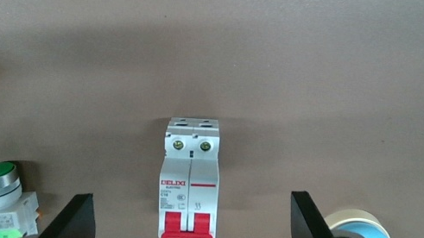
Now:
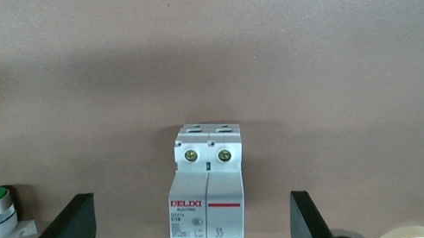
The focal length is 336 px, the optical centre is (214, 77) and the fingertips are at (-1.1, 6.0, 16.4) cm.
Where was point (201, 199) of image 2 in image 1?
[185, 180]
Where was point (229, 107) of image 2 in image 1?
[210, 104]
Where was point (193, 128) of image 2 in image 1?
[180, 122]
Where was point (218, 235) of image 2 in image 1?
[197, 208]
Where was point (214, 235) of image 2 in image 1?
[194, 208]
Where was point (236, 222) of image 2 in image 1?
[211, 199]
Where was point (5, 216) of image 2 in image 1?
[12, 187]
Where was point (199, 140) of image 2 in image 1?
[186, 132]
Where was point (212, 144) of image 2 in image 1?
[195, 136]
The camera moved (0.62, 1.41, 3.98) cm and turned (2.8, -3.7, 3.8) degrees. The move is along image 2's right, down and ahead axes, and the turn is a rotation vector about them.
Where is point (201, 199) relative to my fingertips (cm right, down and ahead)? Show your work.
In image 1: (185, 180)
Lens distortion: small
Corrected for the turn = (185, 180) rotated by (-2.8, 3.7, -3.8) degrees = (214, 199)
Parallax in x = 214 − 201 = 13 px
Pixels from centre = 214 − 214 = 0 px
Depth = (focal length × move right − pixels from centre × move ahead) ÷ parallax = (336 × 0.62 − 0 × 3.98) ÷ 13 = (208.32 − 0) ÷ 13 = 208.32 ÷ 13 = 16.0 cm
Right of the camera = (x − centre x) × depth ÷ focal length = (201 − 214) × 16.0 ÷ 336 = -0.6 cm
Down from the camera = (y − centre y) × depth ÷ focal length = (199 − 77) × 16.0 ÷ 336 = 5.8 cm
From the fingertips = (right, down, depth) − fingertips = (-0.6, 5.8, 16.0) − (-1.1, 6.0, 16.4) = (0.5, -0.2, -0.4) cm
If I closed now, would that point be between the fingertips? yes
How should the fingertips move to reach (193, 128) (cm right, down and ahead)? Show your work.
In image 1: (180, 122)
Lens distortion: small
Corrected for the turn = (180, 122) rotated by (-2.8, 3.7, -3.8) degrees = (205, 140)
Parallax in x = 205 − 193 = 12 px
Pixels from centre = 205 − 214 = -9 px
Depth = (focal length × move right − pixels from centre × move ahead) ÷ parallax = (336 × 0.62 − (-9) × 3.98) ÷ 12 = (208.32 − (-35.82)) ÷ 12 = 244.14 ÷ 12 = 20.3 cm
Right of the camera = (x − centre x) × depth ÷ focal length = (193 − 214) × 20.3 ÷ 336 = -1.3 cm
Down from the camera = (y − centre y) × depth ÷ focal length = (128 − 77) × 20.3 ÷ 336 = 3.1 cm
From the fingertips = (right, down, depth) − fingertips = (-1.3, 3.1, 20.3) − (-1.1, 6.0, 16.4) = (-0.2, -2.9, 3.9) cm
If I closed now, would that point be between the fingertips? no
